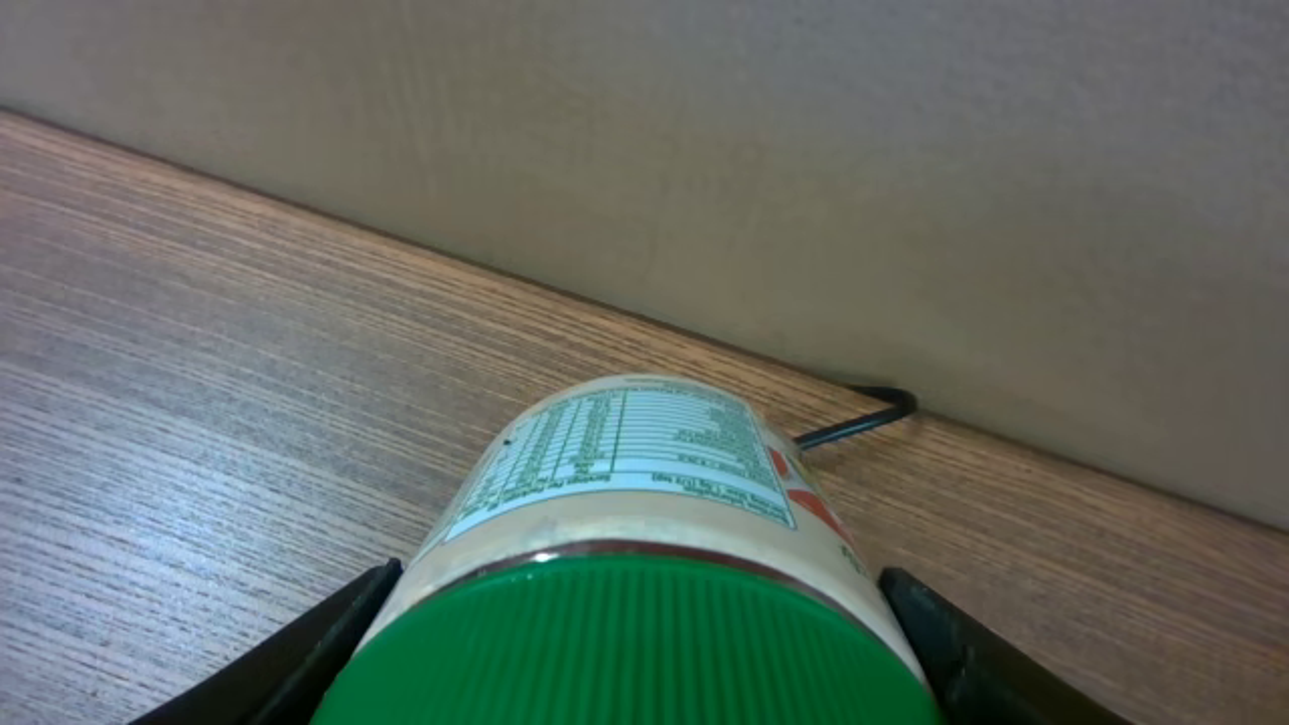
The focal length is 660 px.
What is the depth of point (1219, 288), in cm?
16.3
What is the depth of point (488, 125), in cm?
19.9
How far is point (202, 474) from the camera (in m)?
0.220
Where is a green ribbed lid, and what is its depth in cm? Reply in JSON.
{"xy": [615, 637], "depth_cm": 5.8}
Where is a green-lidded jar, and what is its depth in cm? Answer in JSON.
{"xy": [633, 587], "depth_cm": 6.2}
